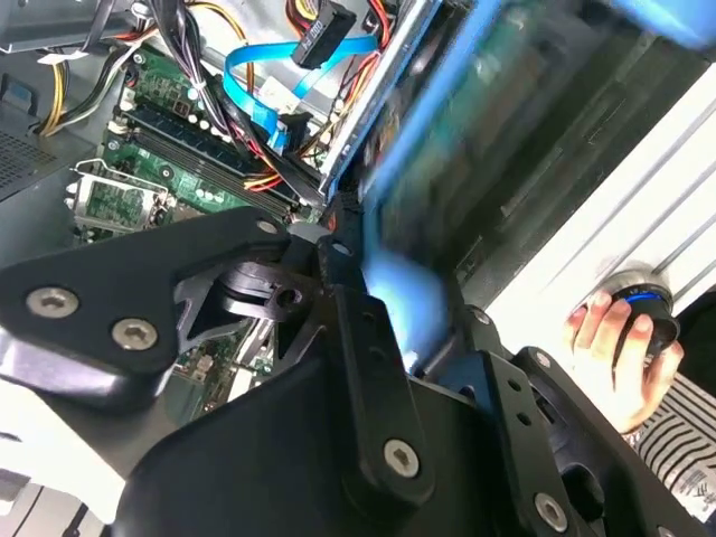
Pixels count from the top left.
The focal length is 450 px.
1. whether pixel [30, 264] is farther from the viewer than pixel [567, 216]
no
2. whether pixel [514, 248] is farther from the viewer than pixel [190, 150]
no
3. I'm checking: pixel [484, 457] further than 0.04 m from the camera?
yes
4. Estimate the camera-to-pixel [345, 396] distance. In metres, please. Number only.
0.071
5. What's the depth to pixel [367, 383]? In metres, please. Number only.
0.073
